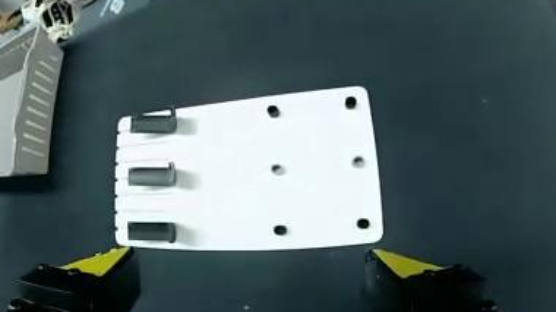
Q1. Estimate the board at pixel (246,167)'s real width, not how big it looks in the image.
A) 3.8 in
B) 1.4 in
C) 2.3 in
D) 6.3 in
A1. D) 6.3 in

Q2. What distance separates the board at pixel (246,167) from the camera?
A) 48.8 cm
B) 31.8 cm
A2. B) 31.8 cm

